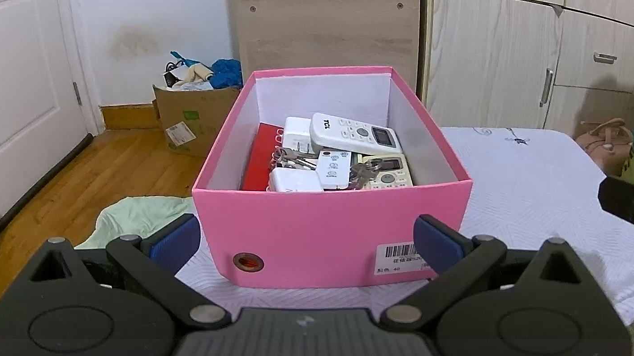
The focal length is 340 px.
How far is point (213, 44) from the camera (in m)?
1.20
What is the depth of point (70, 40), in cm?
114.5
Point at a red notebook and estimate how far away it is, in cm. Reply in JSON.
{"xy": [260, 155], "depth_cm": 41.5}
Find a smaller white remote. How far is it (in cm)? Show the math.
Position in the image: (334, 169)
Edges: (315, 168), (349, 171)
Size in the image = √((349 - 315)² + (171 - 168)²) = 34 px
Real size ≈ 3.9 cm
Distance from the camera = focal length · real size / size in the image = 340 · 3.9 / 34 = 39.0 cm
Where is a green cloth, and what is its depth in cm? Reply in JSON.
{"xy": [138, 217], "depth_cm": 79.6}
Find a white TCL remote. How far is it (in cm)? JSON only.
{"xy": [355, 134], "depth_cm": 42.4}
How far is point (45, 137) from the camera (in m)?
1.04
